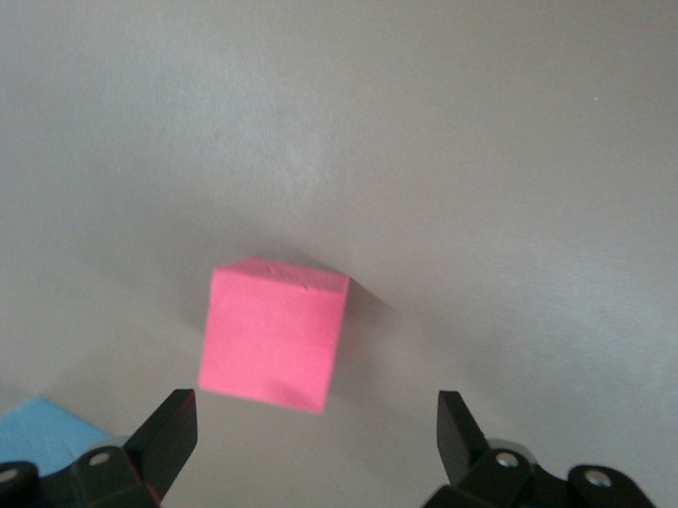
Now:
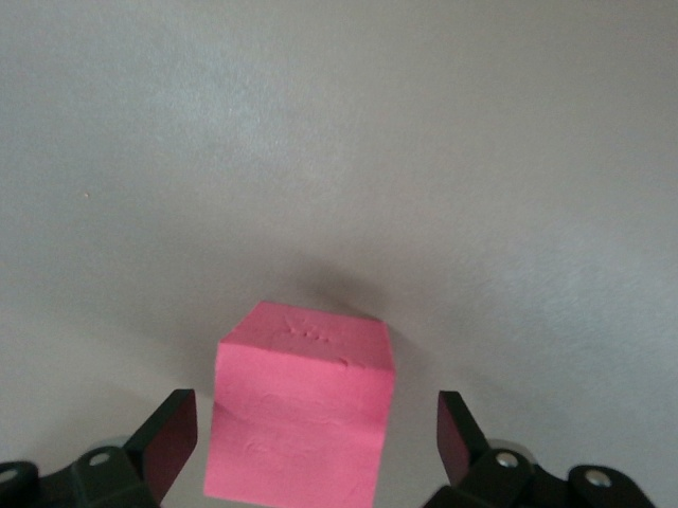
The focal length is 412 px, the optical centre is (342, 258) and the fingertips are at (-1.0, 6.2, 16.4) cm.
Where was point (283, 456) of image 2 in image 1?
[257, 354]
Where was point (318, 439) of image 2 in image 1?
[284, 342]
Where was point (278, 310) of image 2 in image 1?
[263, 261]
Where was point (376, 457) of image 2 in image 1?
[327, 356]
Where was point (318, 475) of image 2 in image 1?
[283, 369]
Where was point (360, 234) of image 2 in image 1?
[331, 206]
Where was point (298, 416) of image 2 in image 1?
[270, 325]
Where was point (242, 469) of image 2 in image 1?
[226, 365]
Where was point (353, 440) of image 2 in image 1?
[310, 343]
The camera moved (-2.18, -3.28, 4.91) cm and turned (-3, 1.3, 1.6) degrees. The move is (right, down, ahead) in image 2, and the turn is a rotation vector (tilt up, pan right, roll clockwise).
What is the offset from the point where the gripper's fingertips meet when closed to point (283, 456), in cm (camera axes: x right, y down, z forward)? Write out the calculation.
Match in image 1: (257, 354)
Lens distortion: small
With the camera's turn undone = (257, 354) rotated by (3, -1.3, -1.6) degrees = (251, 334)
Shift in y = 334 - 456 = -122 px
Pixels from centre = 334 - 258 = 76 px
Depth = (focal length * move down - pixels from centre * move ahead) / shift = (412 * (-3.28) - 76 * 4.91) / (-122) = (-1351.36 - 373.16) / (-122) = -1724.52 / (-122) = 14.1 cm
Right of the camera = (x - centre x) * depth / focal length = (283 - 342) * 14.1 / 412 = -2.0 cm
Down from the camera = (y - centre y) * depth / focal length = (456 - 258) * 14.1 / 412 = 6.8 cm
From the fingertips = (right, down, depth) - fingertips = (-2.0, 6.8, 14.1) - (-1.0, 6.2, 16.4) = (-1.0, 0.6, -2.3) cm
Would closing now pinch that exact spot? yes
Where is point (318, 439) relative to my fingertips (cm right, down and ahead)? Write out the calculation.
Match in image 1: (284, 342)
Lens distortion: small
With the camera's turn undone = (284, 342) rotated by (3, -1.3, -1.6) degrees = (277, 322)
Shift in y = 322 - 439 = -117 px
Pixels from centre = 322 - 258 = 64 px
Depth = (focal length * move down - pixels from centre * move ahead) / shift = (412 * (-3.28) - 64 * 4.91) / (-117) = (-1351.36 - 314.24) / (-117) = -1665.6 / (-117) = 14.2 cm
Right of the camera = (x - centre x) * depth / focal length = (318 - 342) * 14.2 / 412 = -0.8 cm
Down from the camera = (y - centre y) * depth / focal length = (439 - 258) * 14.2 / 412 = 6.2 cm
From the fingertips = (right, down, depth) - fingertips = (-0.8, 6.2, 14.2) - (-1.0, 6.2, 16.4) = (0.2, 0.0, -2.2) cm
Would closing now pinch that exact spot? yes
